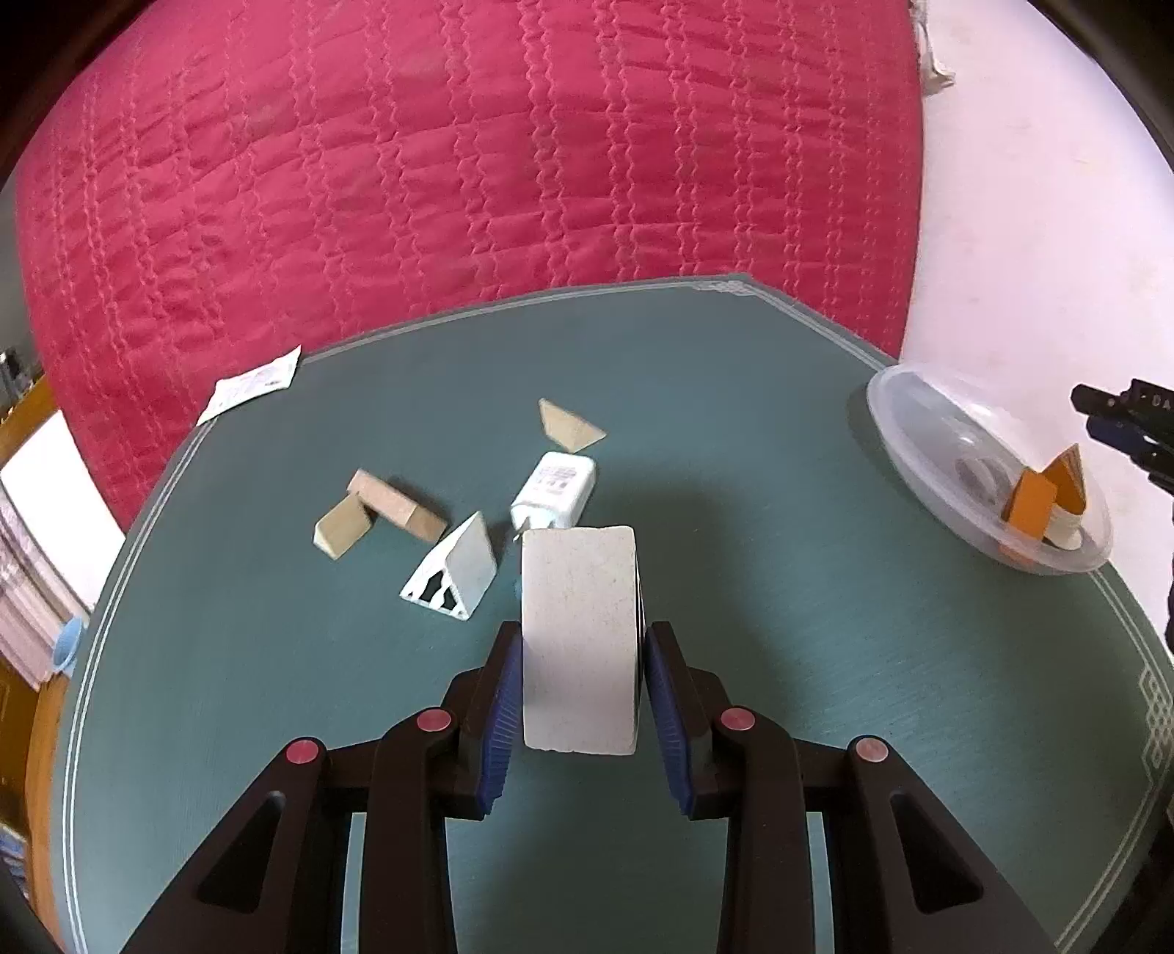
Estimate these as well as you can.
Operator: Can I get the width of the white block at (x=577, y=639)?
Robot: roughly 3.0 cm
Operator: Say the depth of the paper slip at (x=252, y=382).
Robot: About 42.9 cm from the camera.
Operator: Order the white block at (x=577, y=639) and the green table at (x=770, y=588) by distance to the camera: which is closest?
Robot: the white block
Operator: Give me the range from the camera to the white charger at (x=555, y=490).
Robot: The depth is 22.0 cm.
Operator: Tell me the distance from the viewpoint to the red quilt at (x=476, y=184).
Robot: 45.1 cm or so.
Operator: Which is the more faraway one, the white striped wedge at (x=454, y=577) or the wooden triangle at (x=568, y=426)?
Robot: The wooden triangle is more distant.
